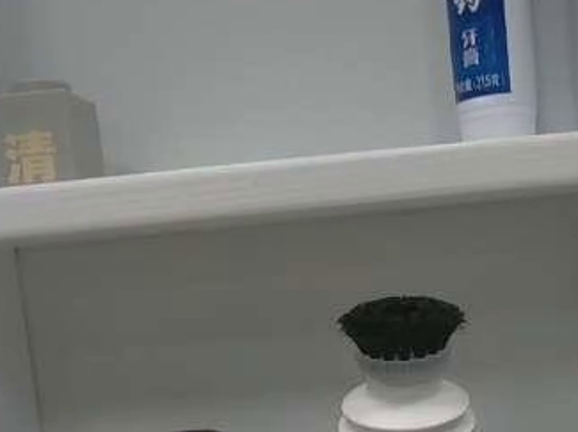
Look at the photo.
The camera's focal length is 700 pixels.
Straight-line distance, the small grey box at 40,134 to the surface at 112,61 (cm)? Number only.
5.9
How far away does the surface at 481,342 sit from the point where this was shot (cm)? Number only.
30.2
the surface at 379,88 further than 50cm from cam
No
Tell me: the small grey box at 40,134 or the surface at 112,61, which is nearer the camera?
small grey box at 40,134
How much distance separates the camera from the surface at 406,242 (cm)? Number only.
30.7
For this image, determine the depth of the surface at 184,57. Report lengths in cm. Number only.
31.9
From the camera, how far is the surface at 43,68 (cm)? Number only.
33.3
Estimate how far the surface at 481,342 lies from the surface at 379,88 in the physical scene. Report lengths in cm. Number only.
12.1
